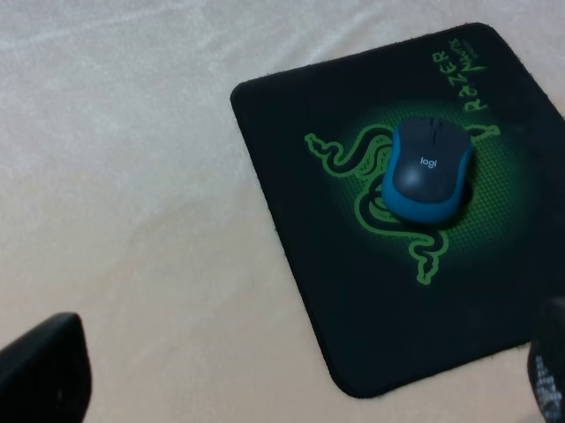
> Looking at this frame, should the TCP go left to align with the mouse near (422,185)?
No.
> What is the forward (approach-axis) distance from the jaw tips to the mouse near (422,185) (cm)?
Roughly 24.2 cm ahead of the tips.
